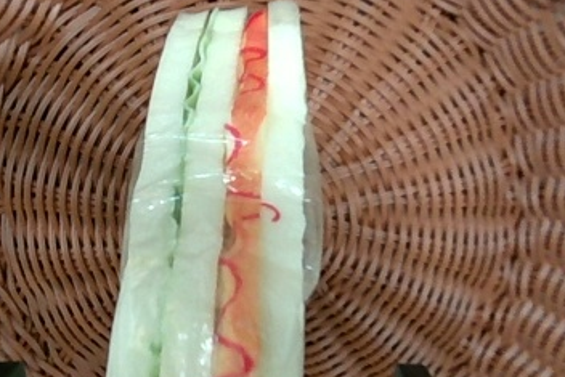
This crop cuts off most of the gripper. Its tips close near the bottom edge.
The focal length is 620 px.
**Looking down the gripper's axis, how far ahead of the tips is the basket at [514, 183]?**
9.5 cm from the fingertips.

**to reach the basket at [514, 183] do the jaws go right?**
Yep

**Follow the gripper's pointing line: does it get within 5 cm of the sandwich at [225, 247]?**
Yep

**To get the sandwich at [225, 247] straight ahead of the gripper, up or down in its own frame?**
Shift up.

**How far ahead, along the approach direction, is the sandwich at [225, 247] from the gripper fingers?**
Around 0.7 cm to go.

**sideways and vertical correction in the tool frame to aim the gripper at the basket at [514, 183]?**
It's 11.6 cm right and 3.4 cm up in the gripper's frame.

